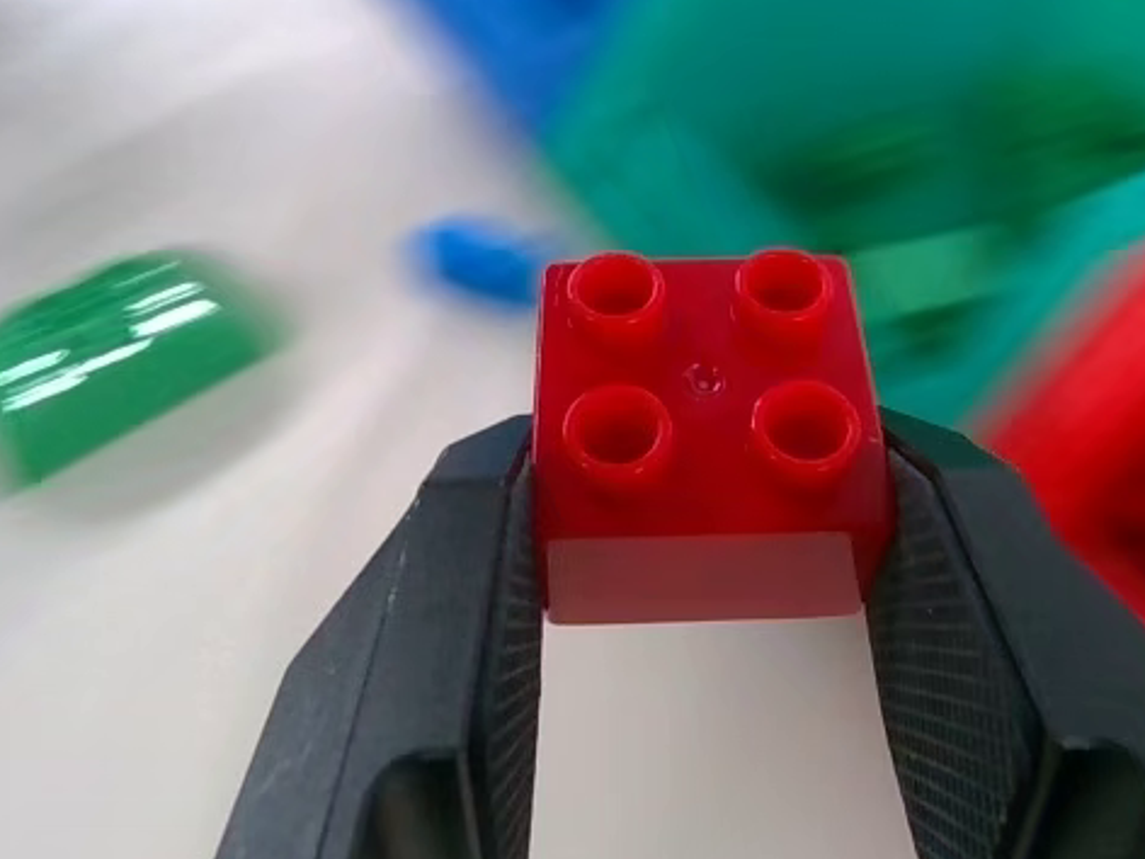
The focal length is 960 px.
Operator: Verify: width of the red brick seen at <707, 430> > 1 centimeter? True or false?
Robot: True
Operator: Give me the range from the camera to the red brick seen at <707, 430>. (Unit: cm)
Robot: 8.6 centimeters
